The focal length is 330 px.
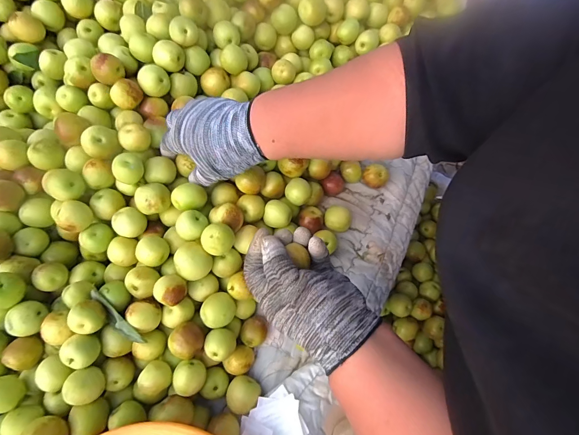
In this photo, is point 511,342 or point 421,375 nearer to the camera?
point 511,342

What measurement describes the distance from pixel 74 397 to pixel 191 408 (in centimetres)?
11.6

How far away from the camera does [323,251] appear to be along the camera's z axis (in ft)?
1.095

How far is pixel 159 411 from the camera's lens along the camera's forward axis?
0.360 m

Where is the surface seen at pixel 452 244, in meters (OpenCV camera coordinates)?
(0.137, 0.023, 0.277)

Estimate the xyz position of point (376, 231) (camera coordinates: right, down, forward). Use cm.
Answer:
(12.2, 2.0, 46.5)

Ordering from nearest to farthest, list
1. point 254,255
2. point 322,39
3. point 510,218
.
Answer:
point 510,218 < point 254,255 < point 322,39

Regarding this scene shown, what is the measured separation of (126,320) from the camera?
0.365 metres

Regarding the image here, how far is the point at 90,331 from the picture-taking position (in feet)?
1.158

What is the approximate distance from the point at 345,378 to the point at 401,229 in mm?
266

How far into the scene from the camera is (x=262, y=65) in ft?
1.673

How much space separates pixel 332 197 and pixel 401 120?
206 mm

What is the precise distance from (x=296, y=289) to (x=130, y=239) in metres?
0.226

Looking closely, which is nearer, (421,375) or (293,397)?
(421,375)

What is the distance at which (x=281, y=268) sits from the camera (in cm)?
30.4

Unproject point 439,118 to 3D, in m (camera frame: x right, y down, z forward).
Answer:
(0.126, -0.082, 0.274)

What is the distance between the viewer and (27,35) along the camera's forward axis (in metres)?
0.445

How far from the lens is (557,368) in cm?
17.2

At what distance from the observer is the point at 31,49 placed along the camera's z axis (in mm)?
437

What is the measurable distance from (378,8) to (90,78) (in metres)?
0.435

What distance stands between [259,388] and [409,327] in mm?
285

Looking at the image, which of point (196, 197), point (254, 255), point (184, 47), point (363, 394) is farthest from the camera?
point (184, 47)
